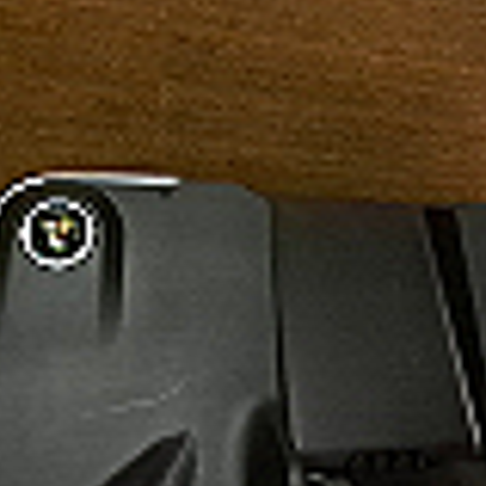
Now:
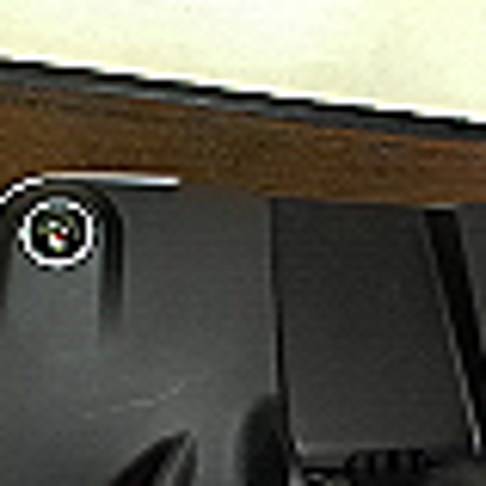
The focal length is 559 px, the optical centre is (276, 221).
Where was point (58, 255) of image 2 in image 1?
[58, 255]
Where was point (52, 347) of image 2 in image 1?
[52, 348]
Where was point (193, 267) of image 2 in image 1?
[193, 267]
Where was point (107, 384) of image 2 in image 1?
[107, 384]
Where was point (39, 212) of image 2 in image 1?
[39, 212]
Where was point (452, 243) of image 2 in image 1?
[452, 243]
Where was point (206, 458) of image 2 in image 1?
[205, 458]
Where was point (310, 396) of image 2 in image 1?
[310, 397]
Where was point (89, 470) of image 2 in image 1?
[89, 471]
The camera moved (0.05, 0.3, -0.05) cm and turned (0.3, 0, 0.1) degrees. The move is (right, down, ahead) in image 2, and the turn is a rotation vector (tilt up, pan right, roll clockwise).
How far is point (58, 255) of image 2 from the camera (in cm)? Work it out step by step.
In image 1: (58, 255)
Lens distortion: small
Without the rotation = (58, 255) rotated by (-0.3, 0, -0.1) degrees = (58, 258)
Parallax in y = 258 - 255 = 3 px, too small to triangulate
Depth by eye ≈ 43.0 cm
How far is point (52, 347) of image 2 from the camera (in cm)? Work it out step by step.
In image 1: (52, 348)
Lens distortion: small
Without the rotation = (52, 348) rotated by (-0.3, 0, -0.1) degrees = (52, 351)
Parallax in y = 351 - 347 = 4 px, too small to triangulate
Depth by eye ≈ 41.5 cm
